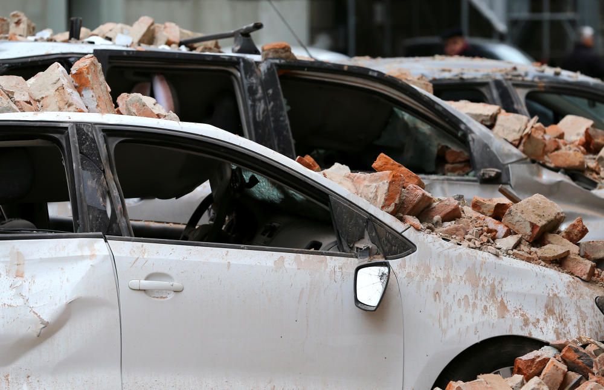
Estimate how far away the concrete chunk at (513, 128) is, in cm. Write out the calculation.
Endpoints: (526, 116), (512, 144)
Actual span ≈ 21.1 cm
Span in pixels = √((526 − 512)² + (144 − 116)²) = 31 px
Focal length ≈ 1780 px
Distance = focal length × actual span / span in pixels = 1780 × 21.1 / 31 = 1211.5 cm
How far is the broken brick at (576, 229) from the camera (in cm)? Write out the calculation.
Endpoints: (562, 236), (582, 218)
Actual span ≈ 12.9 cm
Span in pixels = √((582 − 562)² + (236 − 218)²) = 27 px
Distance = focal length × actual span / span in pixels = 1780 × 12.9 / 27 = 850.4 cm
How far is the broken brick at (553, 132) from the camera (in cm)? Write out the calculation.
Endpoints: (545, 132), (563, 132)
Actual span ≈ 12.5 cm
Span in pixels = 563 − 545 = 18 px
Distance = focal length × actual span / span in pixels = 1780 × 12.5 / 18 = 1236.1 cm
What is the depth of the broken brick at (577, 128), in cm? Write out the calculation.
Endpoints: (557, 124), (593, 124)
Actual span ≈ 26.6 cm
Span in pixels = 593 − 557 = 36 px
Distance = focal length × actual span / span in pixels = 1780 × 26.6 / 36 = 1315.2 cm
